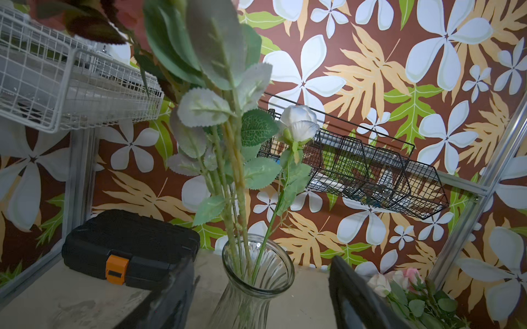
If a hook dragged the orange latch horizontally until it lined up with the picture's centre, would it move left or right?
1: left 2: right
2
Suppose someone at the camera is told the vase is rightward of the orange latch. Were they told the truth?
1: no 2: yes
2
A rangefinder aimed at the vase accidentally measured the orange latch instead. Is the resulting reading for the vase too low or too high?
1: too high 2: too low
1
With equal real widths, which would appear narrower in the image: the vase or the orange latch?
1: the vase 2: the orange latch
2
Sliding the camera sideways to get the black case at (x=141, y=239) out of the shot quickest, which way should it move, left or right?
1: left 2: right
2
